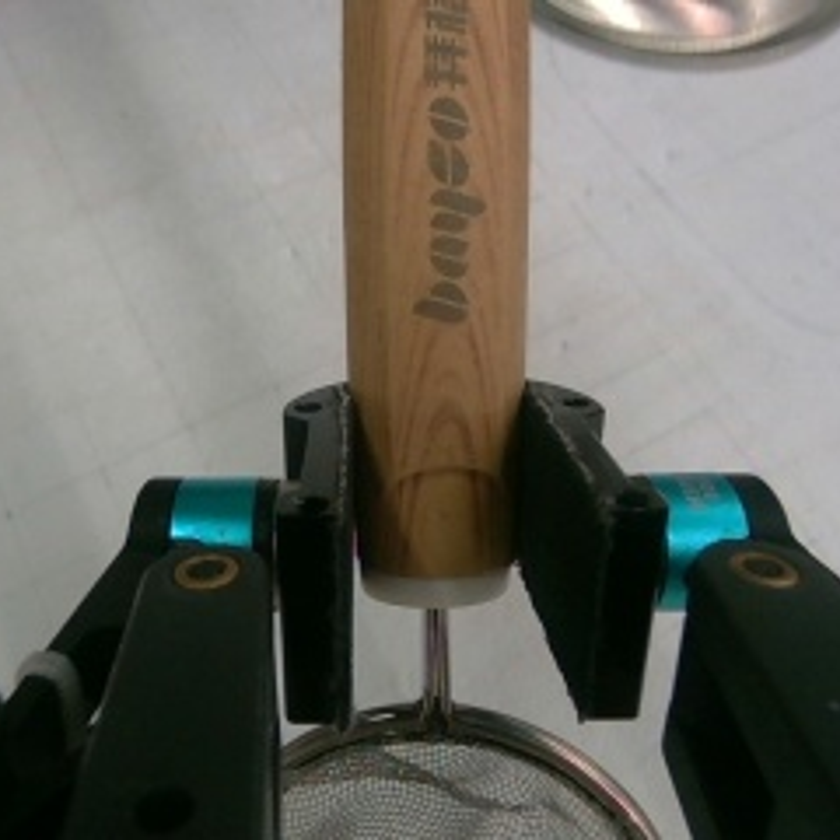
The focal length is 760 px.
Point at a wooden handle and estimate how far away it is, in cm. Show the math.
Position in the image: (432, 50)
Opposite edges: (348, 302), (523, 302)
Apparent size = 523 - 348 = 175 px
Real size: about 1.9 cm
Distance from the camera = focal length * real size / apparent size = 760 * 1.9 / 175 = 8.3 cm
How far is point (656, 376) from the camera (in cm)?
19.7
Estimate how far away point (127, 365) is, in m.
0.199
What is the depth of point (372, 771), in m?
0.088
